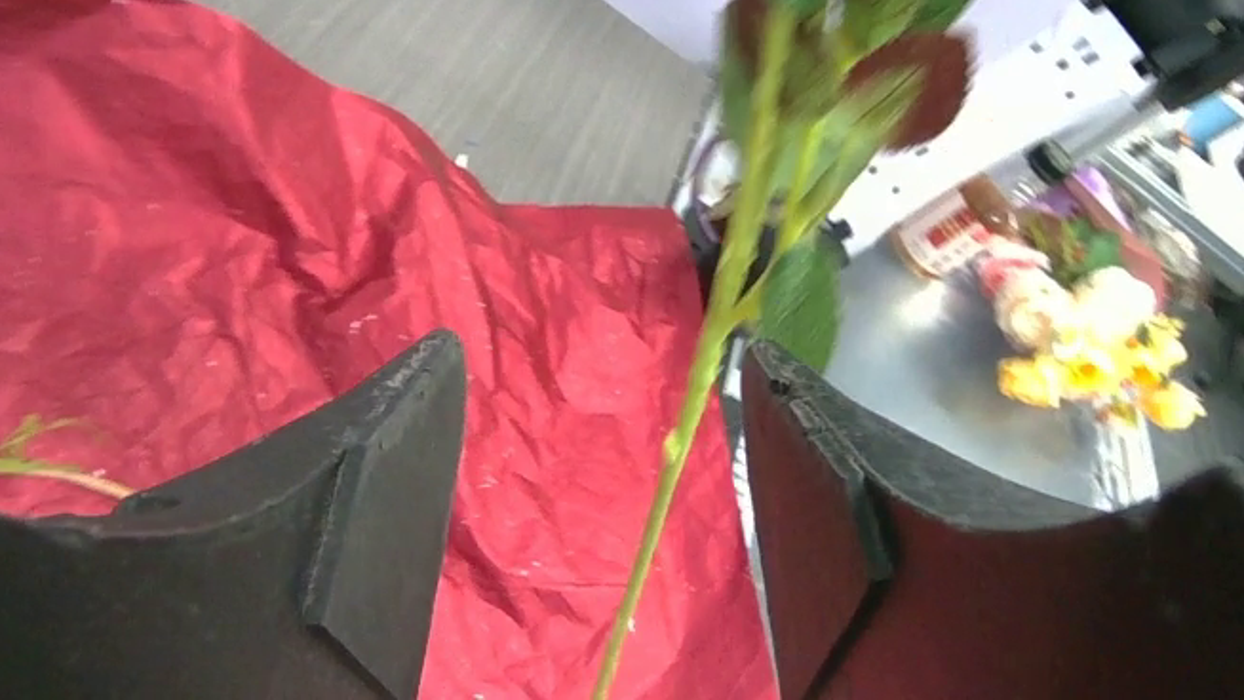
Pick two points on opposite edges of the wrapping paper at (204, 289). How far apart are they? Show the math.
Physical size ≈ 22.5 cm
Opposite edges: (125, 482), (296, 67)
Apparent size = sqrt((296 - 125)^2 + (482 - 67)^2) = 449 px
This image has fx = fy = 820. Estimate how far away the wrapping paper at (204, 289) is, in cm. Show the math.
Depth = focal length * physical size / apparent size = 820 * 22.5 / 449 = 41.1 cm
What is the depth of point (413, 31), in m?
0.620
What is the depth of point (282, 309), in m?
0.445
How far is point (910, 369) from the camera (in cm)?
70.9
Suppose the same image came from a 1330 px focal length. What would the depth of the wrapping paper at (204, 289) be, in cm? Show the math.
Depth = focal length * physical size / apparent size = 1330 * 22.5 / 449 = 66.6 cm
